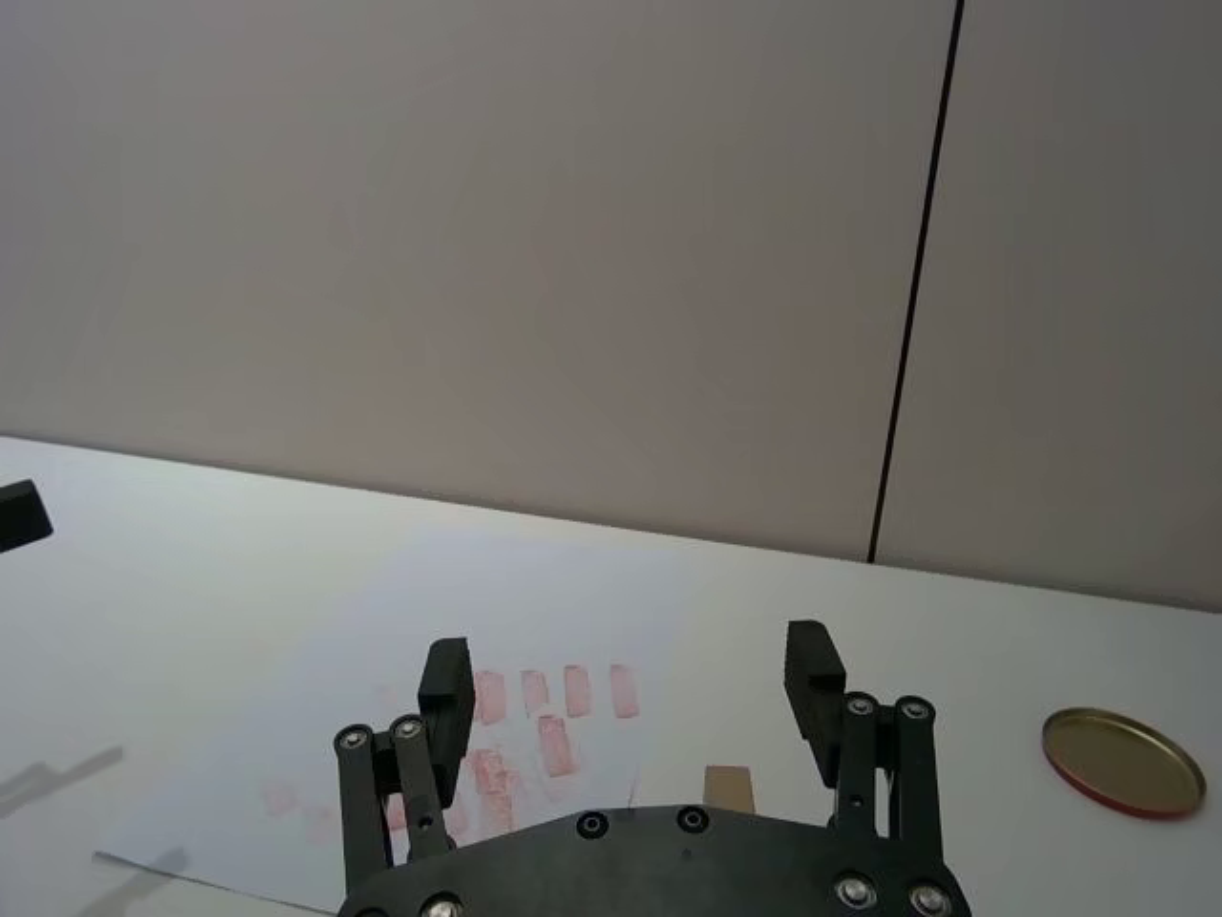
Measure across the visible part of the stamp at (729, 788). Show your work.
True size ≈ 1.8 cm
Opposite edges: (705, 787), (751, 790)
Size in pixels = sqrt((751 - 705)^2 + (790 - 787)^2) = 46 px
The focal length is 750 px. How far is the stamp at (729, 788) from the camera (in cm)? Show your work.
Depth = focal length * true size / size in pixels = 750 * 1.8 / 46 = 29.3 cm
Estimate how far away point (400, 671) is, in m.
0.419
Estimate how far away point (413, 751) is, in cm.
13.6
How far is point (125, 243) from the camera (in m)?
0.591
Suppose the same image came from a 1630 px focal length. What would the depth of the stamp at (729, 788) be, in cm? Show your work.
Depth = focal length * true size / size in pixels = 1630 * 1.8 / 46 = 63.8 cm
